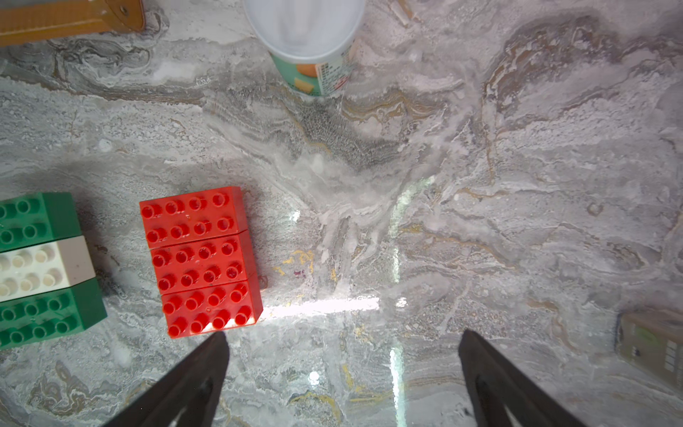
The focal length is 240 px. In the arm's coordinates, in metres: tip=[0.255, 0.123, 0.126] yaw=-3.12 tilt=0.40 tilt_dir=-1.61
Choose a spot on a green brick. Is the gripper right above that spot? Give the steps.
Green brick: pixel (58, 313)
Where the gripper would land: (340, 262)
Offset right in the image ≈ -0.204 m
Offset up in the image ≈ -0.025 m
Image right, in the arm's axes = (cos(yaw), sin(yaw)) = (cos(-3.12), sin(-3.12)) = (-1.000, -0.022)
Image up, in the arm's axes = (-sin(yaw), cos(yaw)) = (0.022, -1.000)
Move = offset right * image right + offset up * image up = -0.204 * (-1.000, -0.022) + (-0.025) * (0.022, -1.000) = (0.203, 0.029) m
New position = tip + move = (0.255, 0.123) + (0.203, 0.029) = (0.458, 0.152) m
Length of the move = sqrt(0.203^2 + 0.029^2) = 0.205 m
Lined up (within 0.02 m)? 0.205 >= 0.02, so no
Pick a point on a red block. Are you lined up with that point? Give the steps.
Red block: pixel (200, 215)
Where the gripper would land: (340, 262)
Offset right in the image ≈ -0.099 m
Offset up in the image ≈ 0.041 m
Image right, in the arm's axes = (cos(yaw), sin(yaw)) = (cos(-3.12), sin(-3.12)) = (-1.000, -0.022)
Image up, in the arm's axes = (-sin(yaw), cos(yaw)) = (0.022, -1.000)
Move = offset right * image right + offset up * image up = -0.099 * (-1.000, -0.022) + 0.041 * (0.022, -1.000) = (0.100, -0.039) m
New position = tip + move = (0.255, 0.123) + (0.100, -0.039) = (0.355, 0.084) m
Length of the move = sqrt(0.100^2 + (-0.039)^2) = 0.107 m
Lined up (within 0.02 m)? 0.107 >= 0.02, so no
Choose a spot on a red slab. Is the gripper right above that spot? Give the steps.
Red slab: pixel (212, 261)
Where the gripper would land: (340, 262)
Offset right in the image ≈ -0.093 m
Offset up in the image ≈ 0.010 m
Image right, in the arm's axes = (cos(yaw), sin(yaw)) = (cos(-3.12), sin(-3.12)) = (-1.000, -0.022)
Image up, in the arm's axes = (-sin(yaw), cos(yaw)) = (0.022, -1.000)
Move = offset right * image right + offset up * image up = -0.093 * (-1.000, -0.022) + 0.010 * (0.022, -1.000) = (0.093, -0.008) m
New position = tip + move = (0.255, 0.123) + (0.093, -0.008) = (0.348, 0.115) m
Length of the move = sqrt(0.093^2 + (-0.008)^2) = 0.093 m
Lined up (within 0.02 m)? 0.093 >= 0.02, so no
